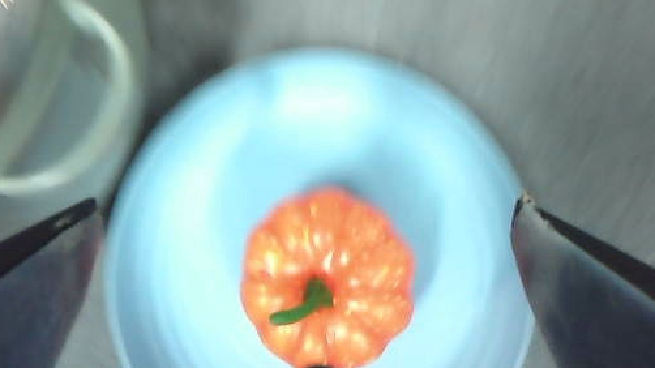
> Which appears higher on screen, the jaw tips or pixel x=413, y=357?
the jaw tips
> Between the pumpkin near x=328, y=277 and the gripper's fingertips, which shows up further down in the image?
the pumpkin near x=328, y=277
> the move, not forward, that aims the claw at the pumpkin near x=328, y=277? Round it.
1cm to the right / 8cm down
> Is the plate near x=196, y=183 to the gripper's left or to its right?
left
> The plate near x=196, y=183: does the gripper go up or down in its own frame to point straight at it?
down
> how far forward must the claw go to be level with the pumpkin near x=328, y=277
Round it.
around 8cm
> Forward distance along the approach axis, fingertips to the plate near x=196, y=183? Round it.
around 16cm
